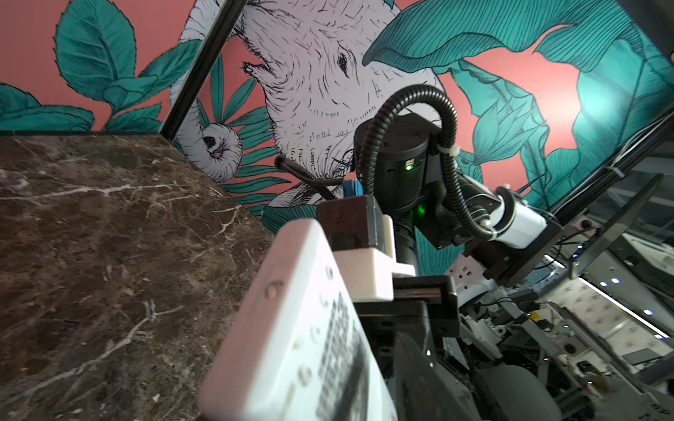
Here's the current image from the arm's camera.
Quick one: the spot at (305, 222) or the spot at (519, 80), which is farther out from the camera? Return JSON. -> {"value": "spot at (519, 80)"}
the depth at the spot at (499, 62)? In meters, please. Return JSON. -> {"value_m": 0.623}
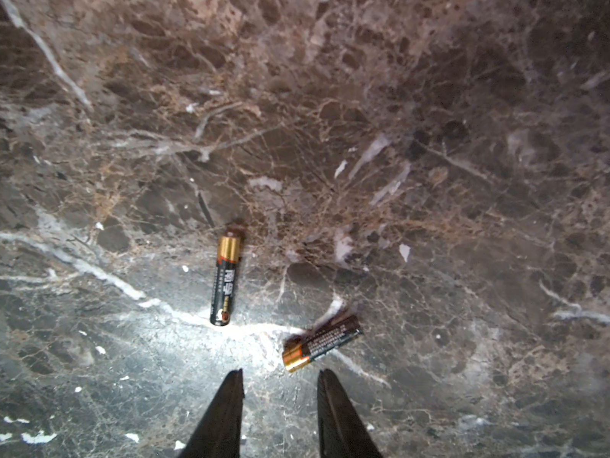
Quick one: the spot at (449, 161) or the spot at (564, 443), which is farther out from the camera? Return JSON. -> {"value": "spot at (564, 443)"}
the depth at the spot at (24, 319)? In meters, please. Return JSON. -> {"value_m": 0.122}
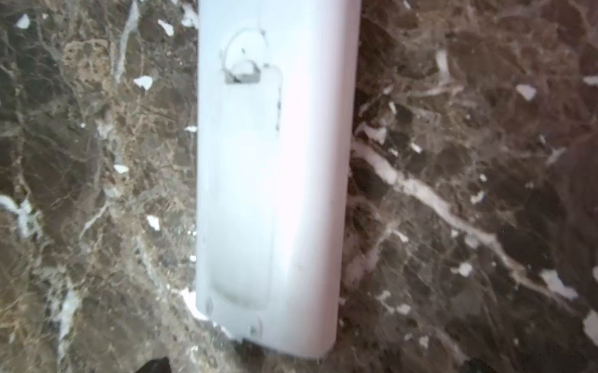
Quick one: the spot at (25, 284) or the spot at (597, 364), which is farther out from the camera? Return JSON. -> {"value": "spot at (25, 284)"}
the depth at the spot at (98, 297)? In meters, please. Return JSON. -> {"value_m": 0.135}
